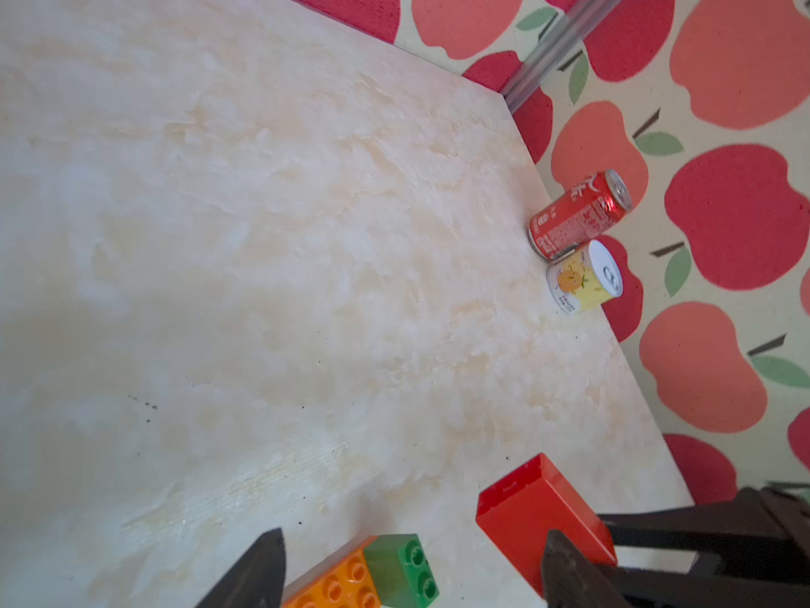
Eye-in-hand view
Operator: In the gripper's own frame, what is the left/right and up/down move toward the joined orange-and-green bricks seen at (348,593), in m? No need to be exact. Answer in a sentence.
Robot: It's 0.04 metres left and 0.13 metres down in the gripper's frame.
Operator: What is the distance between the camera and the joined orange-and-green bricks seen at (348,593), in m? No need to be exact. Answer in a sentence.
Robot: The joined orange-and-green bricks seen at (348,593) appear at a camera distance of 0.21 metres.
